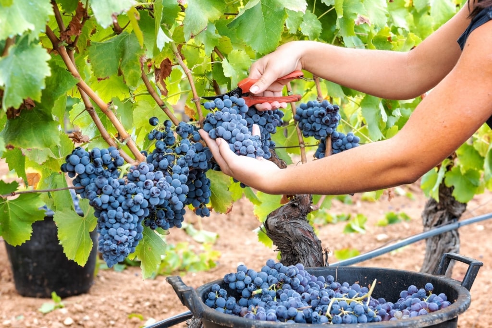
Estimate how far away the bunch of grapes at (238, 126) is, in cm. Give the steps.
Edges: (203, 105), (276, 131)
Actual size ≈ 14.5 cm
Size in pixels = sqrt((276 - 203)^2 + (131 - 105)^2) = 77 px
Focal length ≈ 1250 px
Distance from the camera = focal length * actual size / size in pixels = 1250 * 14.5 / 77 = 235.4 cm
